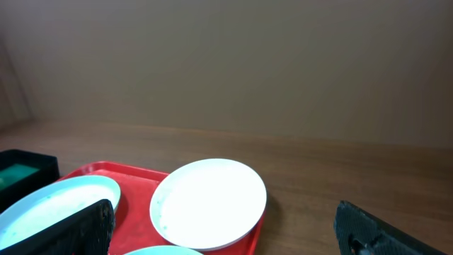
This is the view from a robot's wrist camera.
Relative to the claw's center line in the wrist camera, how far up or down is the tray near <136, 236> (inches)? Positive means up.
-8.5
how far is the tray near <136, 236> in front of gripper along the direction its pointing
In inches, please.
6.5
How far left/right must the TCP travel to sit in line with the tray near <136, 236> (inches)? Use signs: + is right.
-5.2
